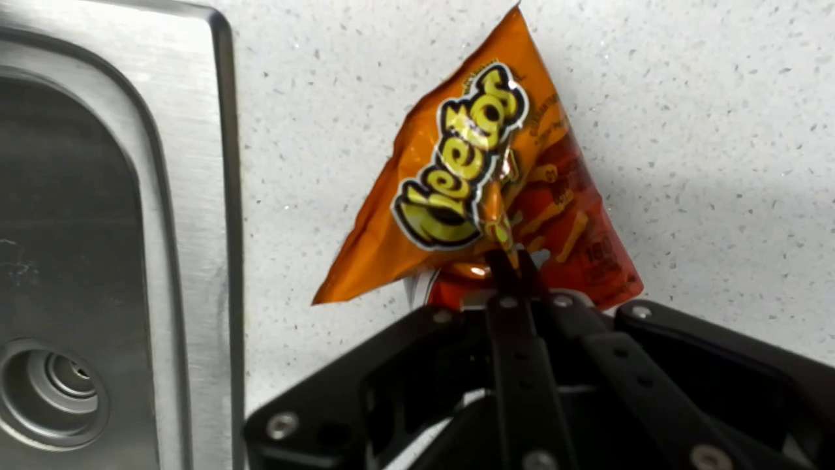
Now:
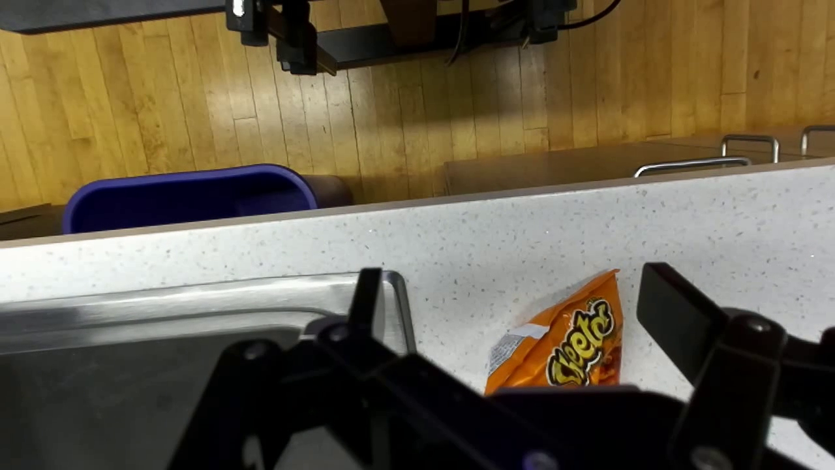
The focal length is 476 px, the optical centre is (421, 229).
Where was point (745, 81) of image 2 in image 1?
hidden
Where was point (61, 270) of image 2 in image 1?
out of view
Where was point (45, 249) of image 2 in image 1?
out of view
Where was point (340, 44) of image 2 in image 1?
out of view
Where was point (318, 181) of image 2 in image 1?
hidden
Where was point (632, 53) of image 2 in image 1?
out of view
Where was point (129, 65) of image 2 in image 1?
out of view
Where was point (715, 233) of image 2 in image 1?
[747, 60]
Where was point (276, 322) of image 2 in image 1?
[15, 63]
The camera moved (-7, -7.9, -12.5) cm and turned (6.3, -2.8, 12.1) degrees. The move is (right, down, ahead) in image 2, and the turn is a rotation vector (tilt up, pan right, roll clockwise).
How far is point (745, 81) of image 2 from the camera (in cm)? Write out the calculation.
Same point in image 1: hidden, so can't triangulate
Depth by eye ≈ 112.4 cm
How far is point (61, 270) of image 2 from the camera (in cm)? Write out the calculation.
Same point in image 1: out of view, so can't triangulate
Depth by eye ≈ 33.9 cm
